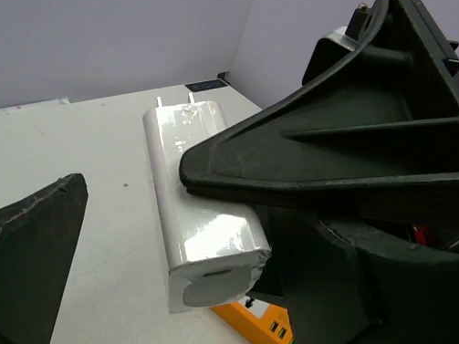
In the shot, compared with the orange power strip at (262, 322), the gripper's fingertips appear higher.
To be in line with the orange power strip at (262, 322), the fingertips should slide 3 in right.
